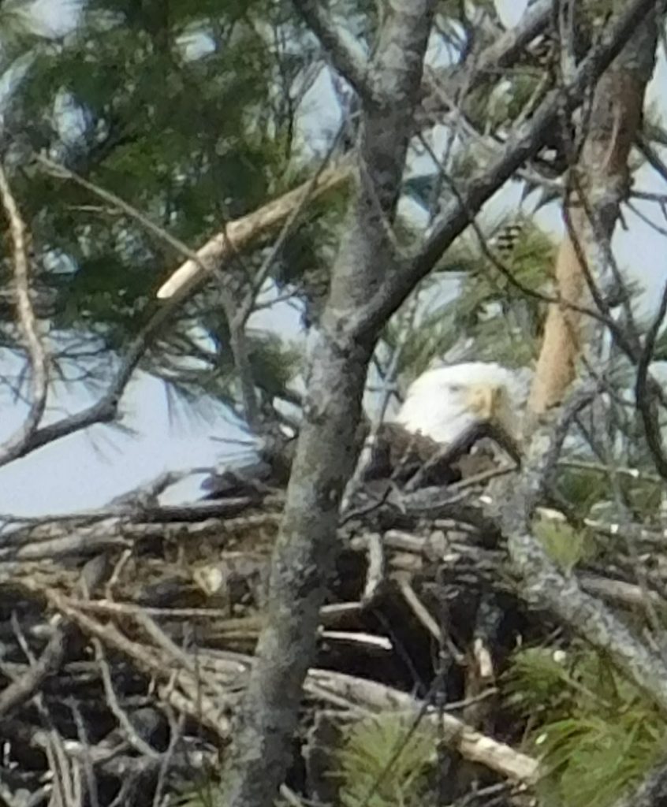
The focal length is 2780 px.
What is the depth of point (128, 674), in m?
2.77
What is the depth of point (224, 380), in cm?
344.5
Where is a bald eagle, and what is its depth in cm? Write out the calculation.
Location: (418, 432)
Opposite edges: (206, 497), (527, 396)
Span in pixels = √((527 − 206)² + (497 − 396)²) = 337 px
True span ≈ 38.0 cm
Depth = focal length × true span ÷ span in pixels = 2780 × 38.0 ÷ 337 = 313.5 cm
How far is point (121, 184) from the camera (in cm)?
314.6
